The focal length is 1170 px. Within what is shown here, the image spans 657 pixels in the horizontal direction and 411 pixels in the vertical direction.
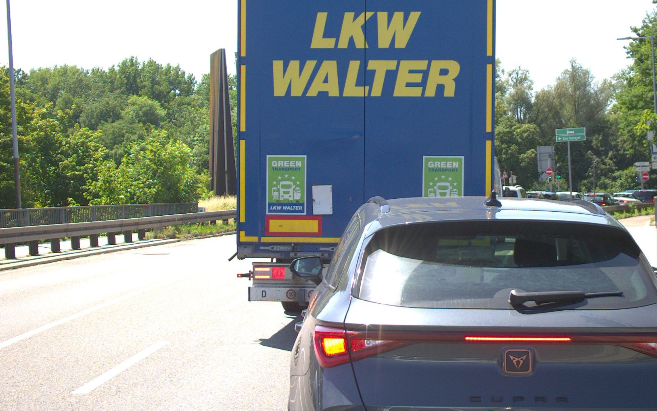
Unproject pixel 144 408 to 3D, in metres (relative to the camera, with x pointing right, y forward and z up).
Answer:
(-1.26, 8.10, -1.42)

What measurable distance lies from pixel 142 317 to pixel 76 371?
4.11 m

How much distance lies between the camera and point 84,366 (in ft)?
32.9

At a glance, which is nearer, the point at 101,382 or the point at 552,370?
the point at 552,370

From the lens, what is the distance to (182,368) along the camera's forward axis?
9.96 m

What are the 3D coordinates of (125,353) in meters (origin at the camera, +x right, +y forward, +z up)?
(-1.85, 10.81, -1.39)

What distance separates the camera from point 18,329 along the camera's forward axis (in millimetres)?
12637

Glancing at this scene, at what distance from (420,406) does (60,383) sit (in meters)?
5.53

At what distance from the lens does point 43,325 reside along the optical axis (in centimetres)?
1295

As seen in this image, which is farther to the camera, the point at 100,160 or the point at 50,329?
the point at 100,160

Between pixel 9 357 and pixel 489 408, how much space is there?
7299mm

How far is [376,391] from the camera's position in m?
4.23

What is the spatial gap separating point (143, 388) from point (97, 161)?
129ft

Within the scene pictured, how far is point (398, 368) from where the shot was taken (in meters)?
4.18

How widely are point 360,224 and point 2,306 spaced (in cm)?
1008

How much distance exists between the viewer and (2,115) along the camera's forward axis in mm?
34540

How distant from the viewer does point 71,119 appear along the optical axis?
4788 cm

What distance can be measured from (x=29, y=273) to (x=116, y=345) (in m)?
10.4

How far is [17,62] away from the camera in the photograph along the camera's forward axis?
36045 millimetres

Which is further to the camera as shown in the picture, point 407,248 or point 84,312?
point 84,312

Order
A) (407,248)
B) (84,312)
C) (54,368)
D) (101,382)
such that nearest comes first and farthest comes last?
(407,248)
(101,382)
(54,368)
(84,312)

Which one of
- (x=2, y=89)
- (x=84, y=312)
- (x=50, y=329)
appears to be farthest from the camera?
(x=2, y=89)

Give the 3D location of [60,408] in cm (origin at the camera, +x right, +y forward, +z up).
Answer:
(-181, 801, -140)
